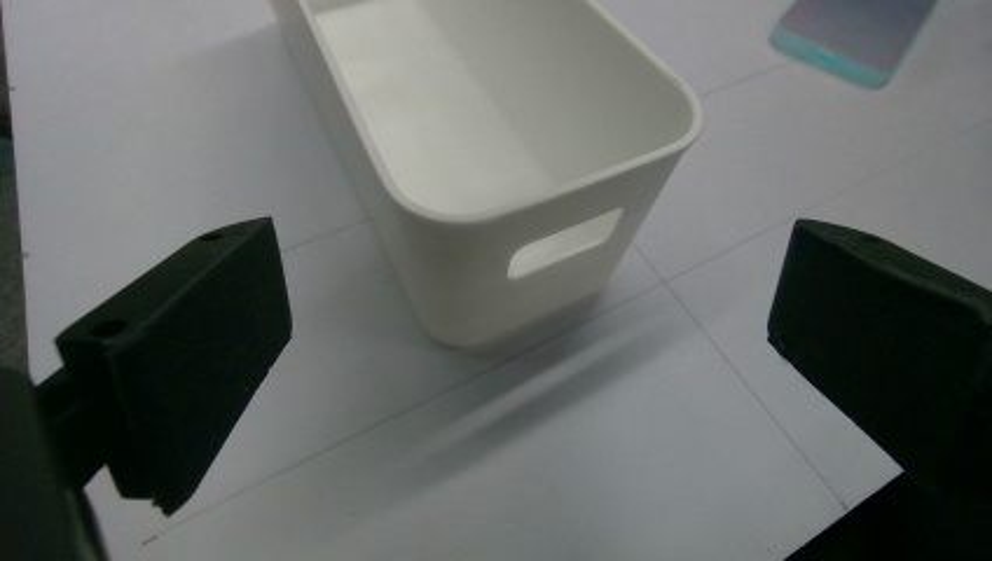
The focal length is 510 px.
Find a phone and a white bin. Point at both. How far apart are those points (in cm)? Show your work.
Phone: pixel (852, 36), depth ≈ 33.3 cm
White bin: pixel (511, 118), depth ≈ 27.0 cm
Difference across the image ≈ 24.0 cm
Depth difference = 33.3 − 27.0 = 6.3 cm
Distance = √(difference across the image² + depth difference²) = √(24.0² + 6.3²) = 24.8 cm
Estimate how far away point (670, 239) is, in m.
0.243
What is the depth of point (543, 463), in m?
0.187
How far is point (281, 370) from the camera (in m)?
0.202
